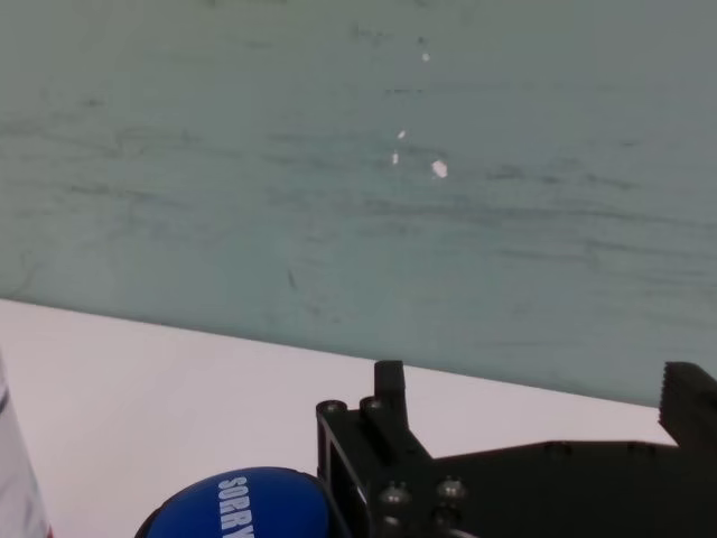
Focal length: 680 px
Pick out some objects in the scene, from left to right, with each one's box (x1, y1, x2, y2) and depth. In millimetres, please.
- white bottle: [0, 358, 52, 538], 153 mm
- blue round object: [138, 467, 329, 538], 244 mm

